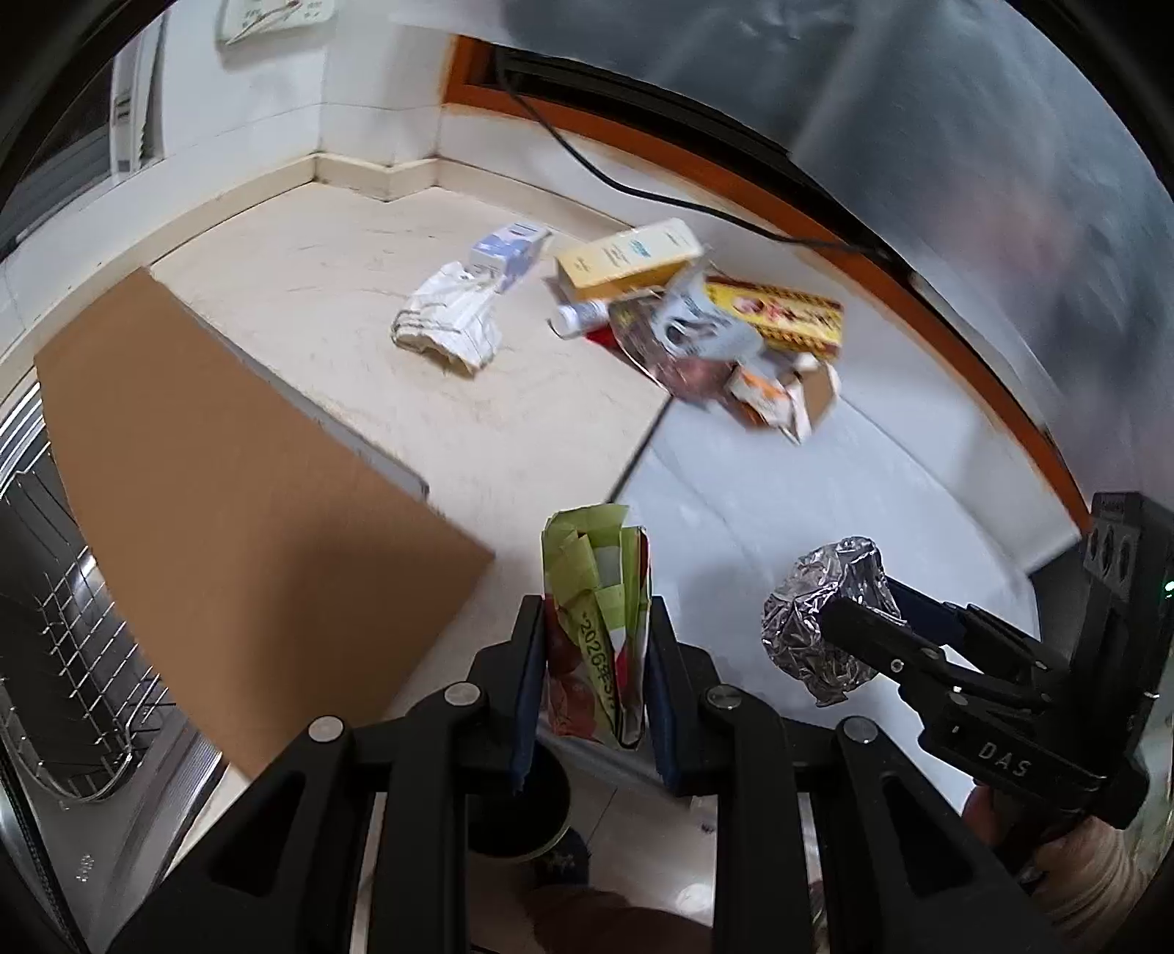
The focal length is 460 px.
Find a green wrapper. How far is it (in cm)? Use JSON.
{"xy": [599, 624], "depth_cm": 10.2}
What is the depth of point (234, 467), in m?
0.19
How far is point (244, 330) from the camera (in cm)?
25.2
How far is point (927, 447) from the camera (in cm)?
41.3
